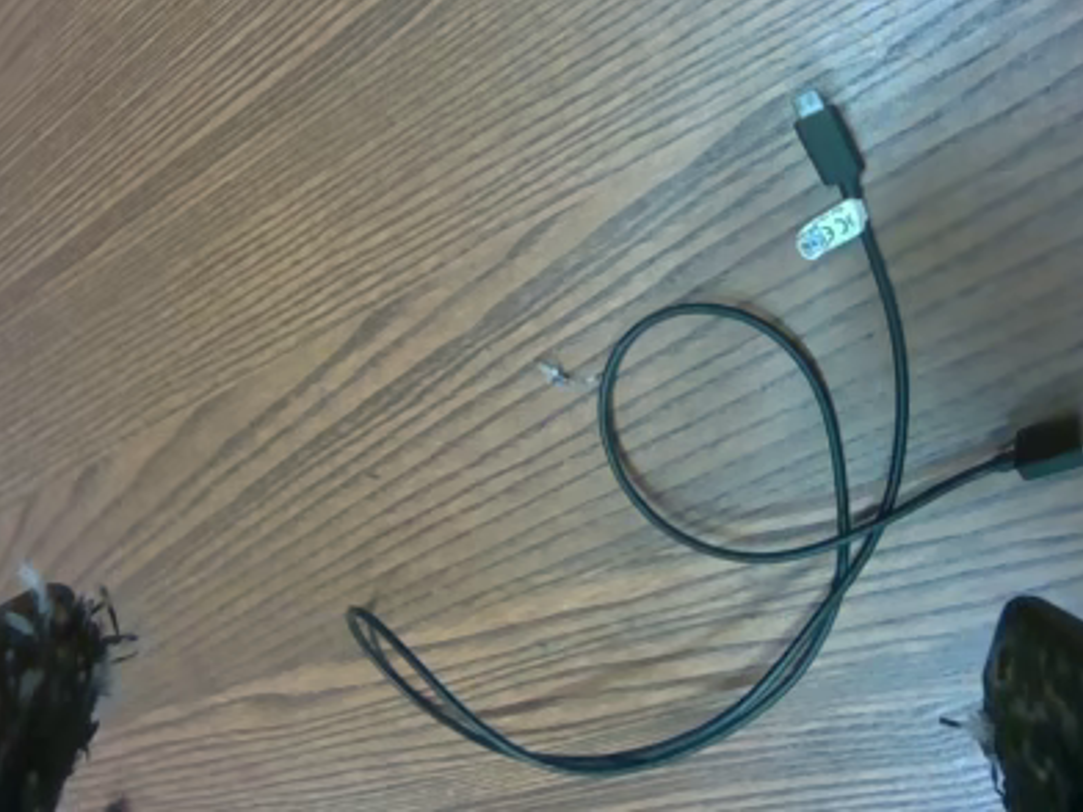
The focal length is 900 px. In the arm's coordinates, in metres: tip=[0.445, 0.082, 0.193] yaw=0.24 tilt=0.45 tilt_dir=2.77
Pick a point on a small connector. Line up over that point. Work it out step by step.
Small connector: at (1056, 448)
Where the gripper would land: (794, 319)
Gap right in the picture ≈ 0.074 m
Gap up in the picture ≈ -0.029 m
Picture right, in the arm's axes = (cos(yaw), sin(yaw)) = (cos(0.24), sin(0.24)) = (0.971, 0.238)
Picture up, in the arm's axes = (-sin(yaw), cos(yaw)) = (-0.238, 0.971)
Move = gap right × picture right + gap up × picture up = 0.074 × (0.971, 0.238) + (-0.029) × (-0.238, 0.971) = (0.079, -0.011) m
Target = tip + move = (0.445, 0.082) + (0.079, -0.011) = (0.524, 0.071) m
Distance to move = √(0.079² + (-0.011)²) = 0.080 m
Already lined up (within 0.02 m)? 0.080 ≥ 0.02, so no
